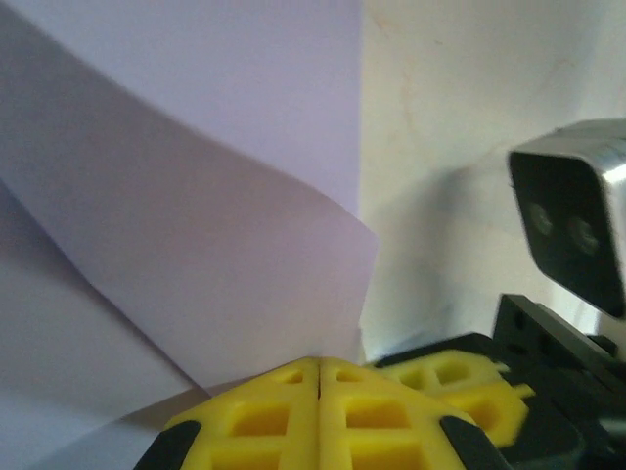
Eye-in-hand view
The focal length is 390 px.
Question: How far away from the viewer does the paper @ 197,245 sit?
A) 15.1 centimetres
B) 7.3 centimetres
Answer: B)

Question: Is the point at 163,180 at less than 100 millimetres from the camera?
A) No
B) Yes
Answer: B)

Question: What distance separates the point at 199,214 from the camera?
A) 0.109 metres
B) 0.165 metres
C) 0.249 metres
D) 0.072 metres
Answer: D)

